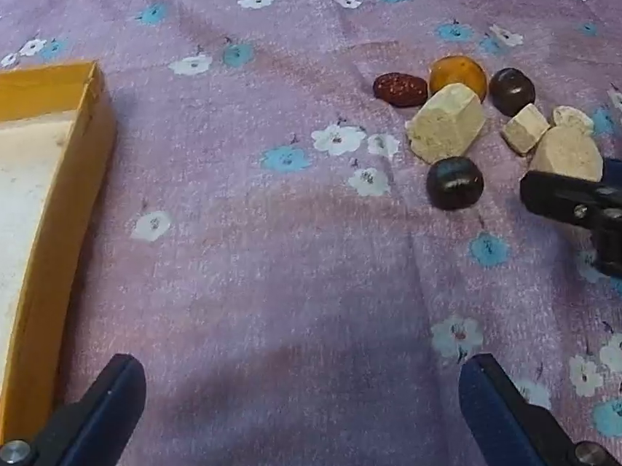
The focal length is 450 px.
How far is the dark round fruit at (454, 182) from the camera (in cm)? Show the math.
True size ≈ 2.3 cm
Opposite edges: (450, 157), (459, 209)
Size in the image = √((459 − 450)² + (209 − 157)²) = 53 px
Depth = focal length × true size ÷ size in the image = 450 × 2.3 ÷ 53 = 19.5 cm
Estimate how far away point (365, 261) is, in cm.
18.7
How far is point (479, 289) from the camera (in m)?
0.177
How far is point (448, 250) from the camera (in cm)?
18.8
